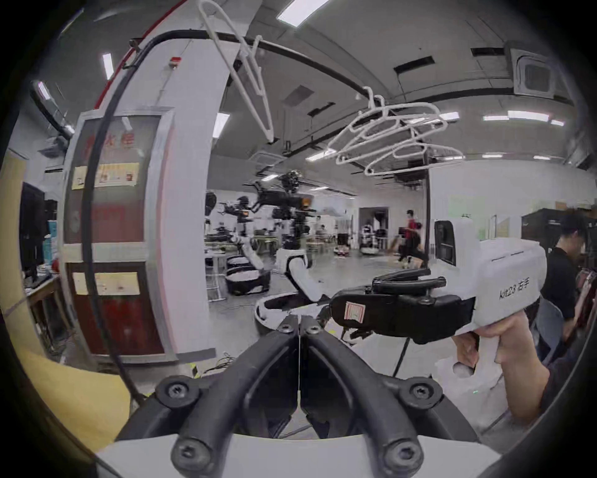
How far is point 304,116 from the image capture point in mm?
4150

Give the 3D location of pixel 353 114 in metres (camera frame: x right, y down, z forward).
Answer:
(1.519, -3.471, 3.981)

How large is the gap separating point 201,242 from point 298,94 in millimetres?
4309

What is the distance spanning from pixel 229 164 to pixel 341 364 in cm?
620.5

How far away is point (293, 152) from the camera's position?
5340 millimetres

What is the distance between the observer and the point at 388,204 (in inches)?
216.82

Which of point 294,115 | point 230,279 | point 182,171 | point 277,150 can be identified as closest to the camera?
point 182,171

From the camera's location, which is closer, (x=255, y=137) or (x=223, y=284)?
(x=223, y=284)

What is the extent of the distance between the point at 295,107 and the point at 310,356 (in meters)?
5.136

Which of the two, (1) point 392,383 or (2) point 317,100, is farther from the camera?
(2) point 317,100

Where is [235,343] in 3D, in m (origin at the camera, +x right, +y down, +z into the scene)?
(-0.534, 0.869, 1.272)

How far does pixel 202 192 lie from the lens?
100.2cm

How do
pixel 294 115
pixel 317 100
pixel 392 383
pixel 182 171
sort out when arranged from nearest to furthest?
pixel 392 383, pixel 182 171, pixel 317 100, pixel 294 115

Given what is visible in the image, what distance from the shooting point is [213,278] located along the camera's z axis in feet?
8.716

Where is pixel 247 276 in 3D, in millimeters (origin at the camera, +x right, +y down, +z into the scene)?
(-771, 553, 2556)

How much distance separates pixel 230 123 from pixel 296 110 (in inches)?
70.97

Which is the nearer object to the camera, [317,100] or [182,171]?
[182,171]

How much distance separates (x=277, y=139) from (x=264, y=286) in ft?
14.880

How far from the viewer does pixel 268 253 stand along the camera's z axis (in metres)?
5.431

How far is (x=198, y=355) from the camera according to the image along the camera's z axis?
99.0cm

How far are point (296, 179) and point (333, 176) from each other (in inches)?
210.53

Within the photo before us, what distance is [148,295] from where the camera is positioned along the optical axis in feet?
2.215

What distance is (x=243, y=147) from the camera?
193.87 inches
